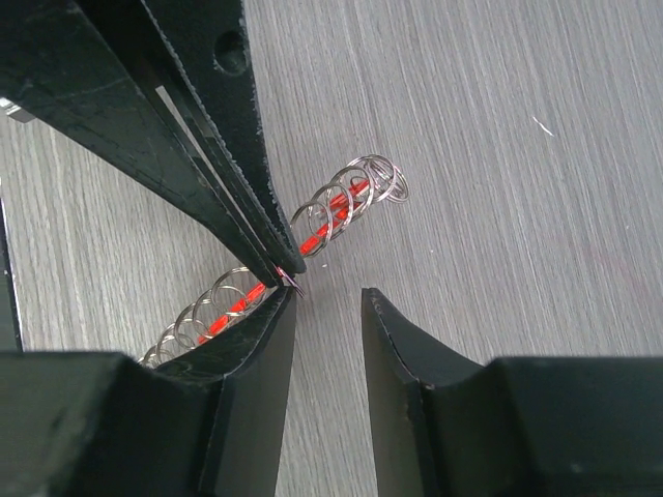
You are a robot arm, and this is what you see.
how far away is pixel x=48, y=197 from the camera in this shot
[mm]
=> It's roughly 224 millimetres from the lens.
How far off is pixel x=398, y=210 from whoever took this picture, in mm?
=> I'd estimate 280 millimetres.
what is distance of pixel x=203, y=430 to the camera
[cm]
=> 5.4 centimetres from the camera.
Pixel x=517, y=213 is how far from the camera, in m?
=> 0.306 metres from the camera.
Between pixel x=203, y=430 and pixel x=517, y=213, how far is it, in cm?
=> Roughly 30.2 centimetres in a straight line.
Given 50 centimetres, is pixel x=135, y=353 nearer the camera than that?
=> Yes.
